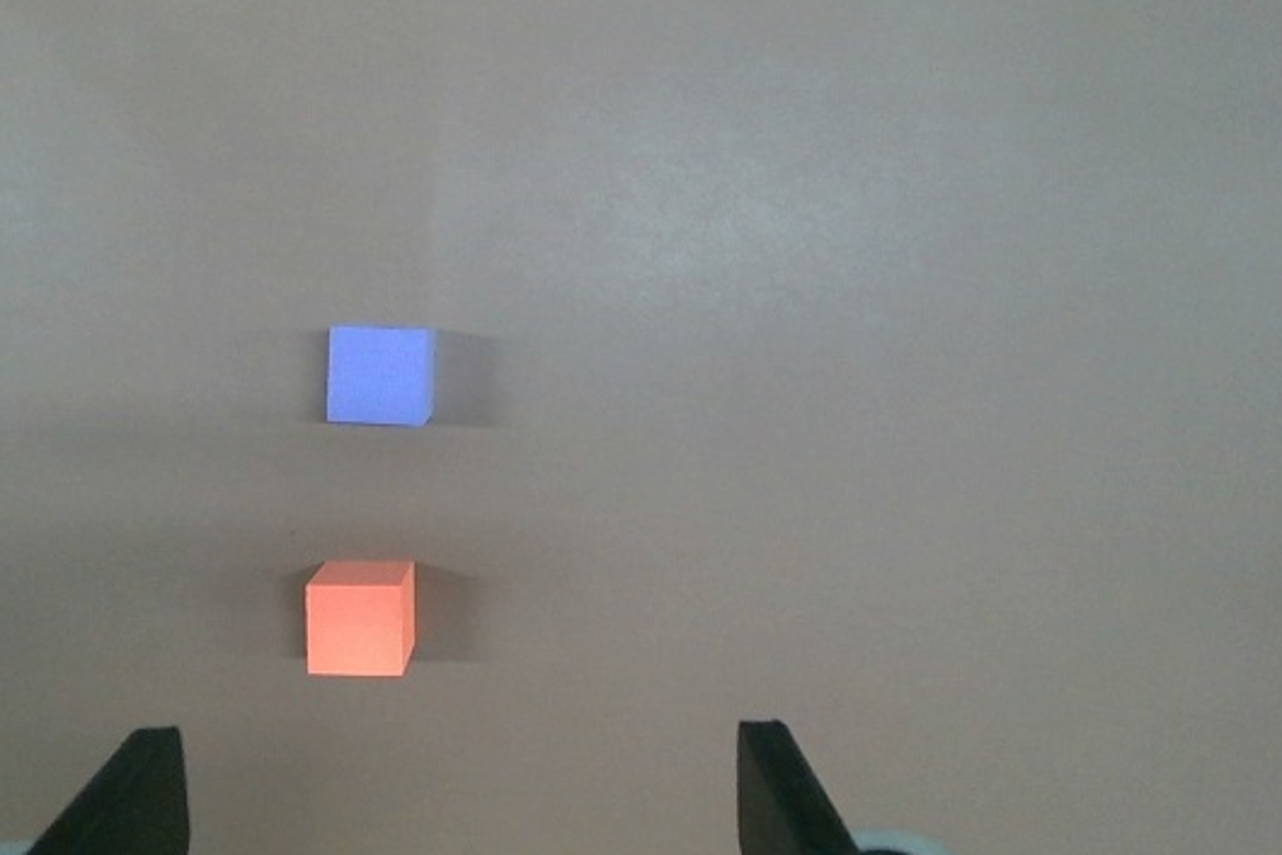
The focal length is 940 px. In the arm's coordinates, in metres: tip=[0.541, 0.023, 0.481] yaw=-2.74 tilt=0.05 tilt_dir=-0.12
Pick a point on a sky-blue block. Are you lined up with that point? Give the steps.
Sky-blue block: pixel (381, 364)
Where the gripper would land: (531, 420)
Offset right in the picture: about -0.091 m
Offset up in the picture: about 0.043 m
Picture right, in the arm's axes = (cos(yaw), sin(yaw)) = (cos(-2.74), sin(-2.74)) = (-0.920, -0.391)
Picture up, in the arm's axes = (-sin(yaw), cos(yaw)) = (0.391, -0.920)
Move = offset right * picture right + offset up * picture up = -0.091 * (-0.920, -0.391) + 0.043 * (0.391, -0.920) = (0.101, -0.004) m
New position = tip + move = (0.541, 0.023) + (0.101, -0.004) = (0.642, 0.019) m
Length of the move = sqrt(0.101^2 + (-0.004)^2) = 0.101 m
Lined up (within 0.02 m)? 0.101 >= 0.02, so no
